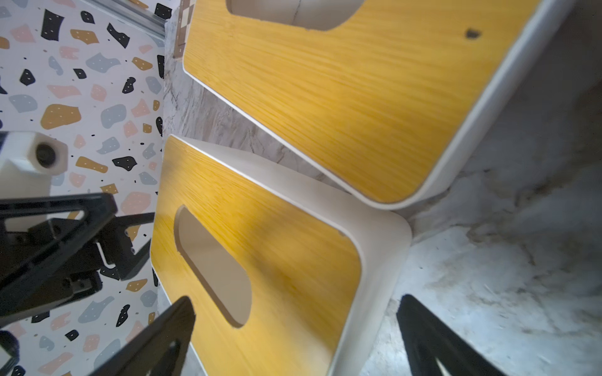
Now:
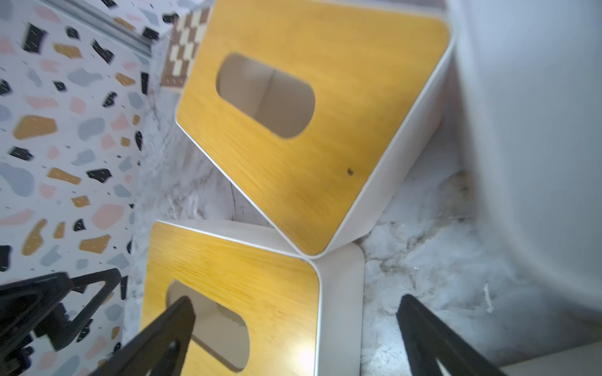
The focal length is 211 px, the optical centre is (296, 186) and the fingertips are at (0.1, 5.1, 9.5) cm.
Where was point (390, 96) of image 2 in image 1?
out of view
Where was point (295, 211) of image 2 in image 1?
[355, 136]
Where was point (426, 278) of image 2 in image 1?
[554, 247]
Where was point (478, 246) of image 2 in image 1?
out of view
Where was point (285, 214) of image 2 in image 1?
[338, 145]
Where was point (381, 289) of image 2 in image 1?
[470, 268]
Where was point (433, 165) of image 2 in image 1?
[564, 73]
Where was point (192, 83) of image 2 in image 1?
[197, 13]
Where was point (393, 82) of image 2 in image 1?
out of view
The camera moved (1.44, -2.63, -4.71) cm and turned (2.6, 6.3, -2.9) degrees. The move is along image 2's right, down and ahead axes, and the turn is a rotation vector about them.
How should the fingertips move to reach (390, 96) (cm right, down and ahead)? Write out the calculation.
Same point in image 1: out of view, so can't triangulate
Depth by eye ≈ 10.2 cm
Right of the camera ≈ 4.5 cm
Down from the camera ≈ -4.1 cm
From the fingertips = (right, down, depth) - fingertips = (4.5, -4.1, 10.2) - (0.1, 5.1, 9.5) = (4.4, -9.2, 0.7) cm
If I closed now, would that point be between the fingertips? no
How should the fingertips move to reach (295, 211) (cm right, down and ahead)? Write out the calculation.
Same point in image 1: (355, 136)
Lens distortion: small
Corrected for the turn = (355, 136) rotated by (-2.6, -6.3, 2.9) degrees = (332, 149)
Shift in y = 149 - 211 = -62 px
Pixels from centre = 149 - 186 = -37 px
Depth = (focal length · move down - pixels from centre · move ahead) / shift = (211 · (-2.63) - (-37) · (-4.71)) / (-62) = (-554.93 - 174.27) / (-62) = -729.2 / (-62) = 11.8 cm
Right of the camera = (x - centre x) · depth / focal length = (295 - 296) · 11.8 / 211 = -0.1 cm
Down from the camera = (y - centre y) · depth / focal length = (211 - 186) · 11.8 / 211 = 1.4 cm
From the fingertips = (right, down, depth) - fingertips = (-0.1, 1.4, 11.8) - (0.1, 5.1, 9.5) = (-0.2, -3.7, 2.3) cm
If I closed now, would that point be between the fingertips? no
